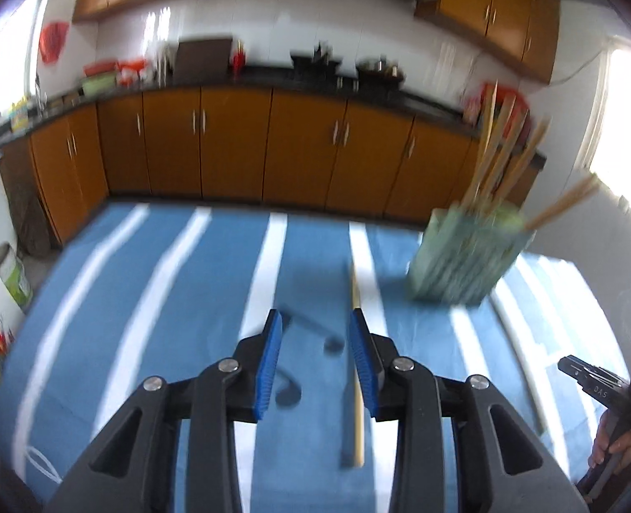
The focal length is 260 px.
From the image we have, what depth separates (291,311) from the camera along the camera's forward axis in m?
0.28

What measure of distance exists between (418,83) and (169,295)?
200.0 centimetres

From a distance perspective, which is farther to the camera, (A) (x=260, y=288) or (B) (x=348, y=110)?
(B) (x=348, y=110)

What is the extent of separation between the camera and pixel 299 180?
141.3 centimetres

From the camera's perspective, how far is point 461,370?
9.57 inches

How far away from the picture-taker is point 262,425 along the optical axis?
18.3 centimetres

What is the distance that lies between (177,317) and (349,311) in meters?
0.20

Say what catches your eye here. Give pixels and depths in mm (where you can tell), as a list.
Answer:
- single loose chopstick (357, 400)
- pale green perforated holder (467, 257): 253 mm

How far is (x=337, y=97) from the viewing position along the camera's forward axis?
43.04 inches

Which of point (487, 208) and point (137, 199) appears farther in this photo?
point (137, 199)

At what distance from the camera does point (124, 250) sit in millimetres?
305

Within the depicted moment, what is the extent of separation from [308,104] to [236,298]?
45.57 inches

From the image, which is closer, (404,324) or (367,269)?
(404,324)

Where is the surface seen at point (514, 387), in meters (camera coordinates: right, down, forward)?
(0.254, 0.169, 0.221)

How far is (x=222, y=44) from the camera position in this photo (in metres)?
1.19

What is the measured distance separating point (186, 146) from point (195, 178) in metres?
0.21

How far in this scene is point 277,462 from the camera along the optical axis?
159mm

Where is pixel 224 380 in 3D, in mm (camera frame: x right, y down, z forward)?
(-27, 37, 67)
